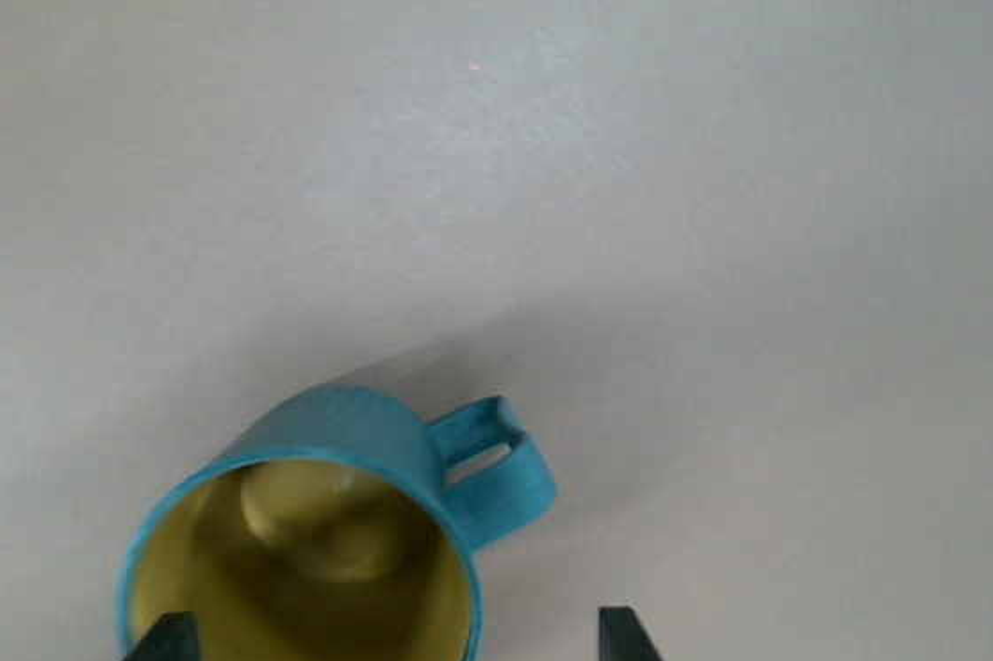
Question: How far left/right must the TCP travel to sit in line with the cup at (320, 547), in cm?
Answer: left 3.2 cm

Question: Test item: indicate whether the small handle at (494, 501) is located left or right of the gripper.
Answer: right

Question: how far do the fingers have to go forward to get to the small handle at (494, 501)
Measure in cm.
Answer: 4.8 cm

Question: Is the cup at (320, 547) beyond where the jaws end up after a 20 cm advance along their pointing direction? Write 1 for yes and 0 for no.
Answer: 0

